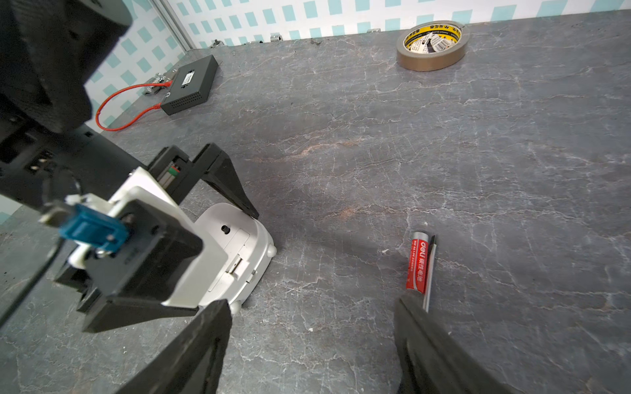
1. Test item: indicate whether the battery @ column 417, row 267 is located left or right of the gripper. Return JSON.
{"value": "right"}
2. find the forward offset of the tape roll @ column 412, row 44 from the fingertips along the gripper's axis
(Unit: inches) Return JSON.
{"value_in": 14.3}
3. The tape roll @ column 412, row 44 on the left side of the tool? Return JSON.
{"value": false}
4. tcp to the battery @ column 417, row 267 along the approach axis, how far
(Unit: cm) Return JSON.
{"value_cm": 7.8}
